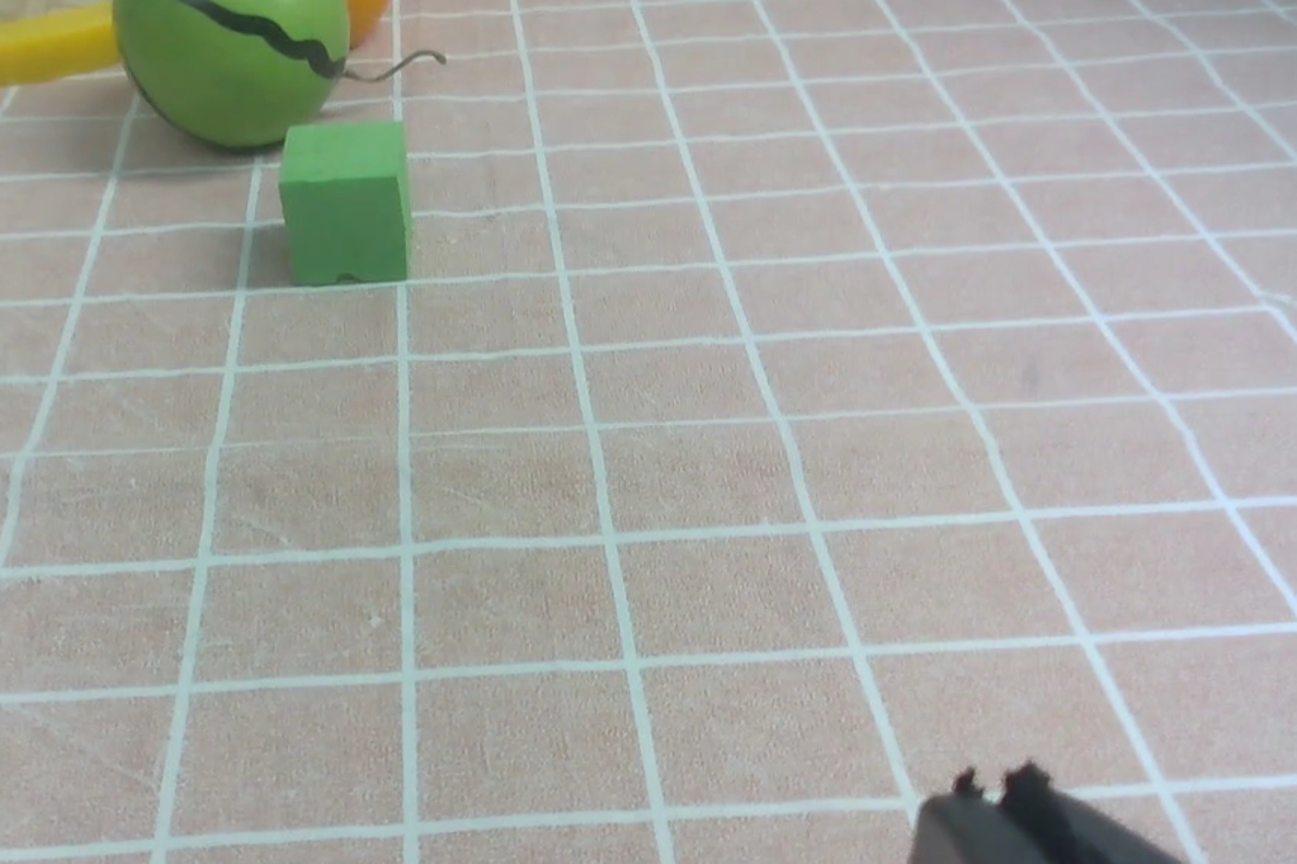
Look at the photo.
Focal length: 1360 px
* **the green cube seen at (x=343, y=165) width estimate:** 4cm
* **the green cube seen at (x=343, y=165) z distance from camera:** 39cm
